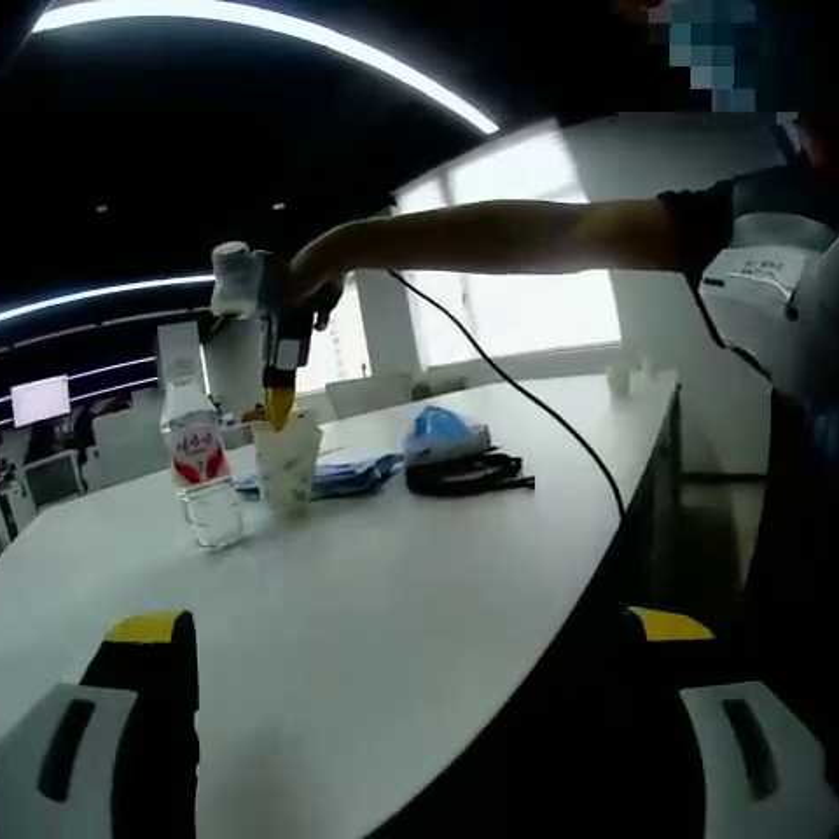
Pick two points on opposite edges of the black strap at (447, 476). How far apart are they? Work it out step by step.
Actual span ≈ 12.2 cm
Edge pixels: (406, 481), (522, 468)
Span in the image = √((522 − 406)² + (481 − 468)²) = 117 px
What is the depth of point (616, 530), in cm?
21.9
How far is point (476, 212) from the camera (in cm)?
30.0
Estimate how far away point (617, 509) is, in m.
0.249
